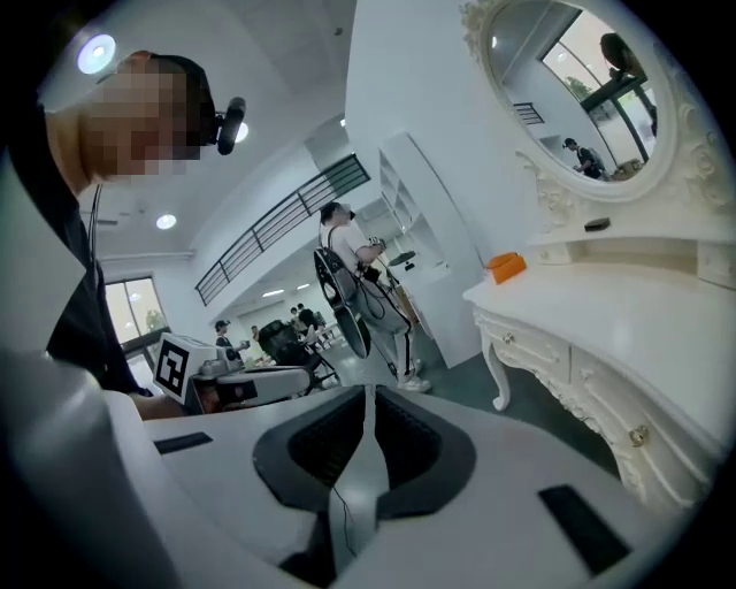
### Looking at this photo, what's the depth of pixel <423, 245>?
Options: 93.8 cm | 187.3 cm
187.3 cm

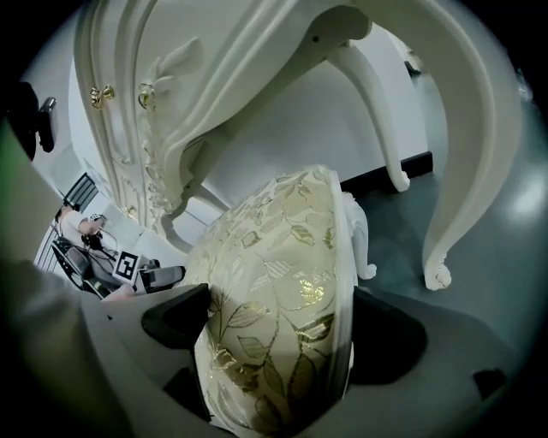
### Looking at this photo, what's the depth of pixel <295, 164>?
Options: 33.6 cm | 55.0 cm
55.0 cm

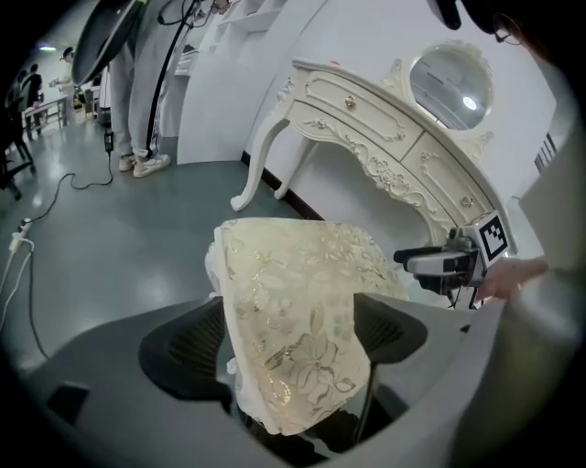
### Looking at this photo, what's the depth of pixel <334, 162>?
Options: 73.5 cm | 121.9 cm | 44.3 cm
73.5 cm

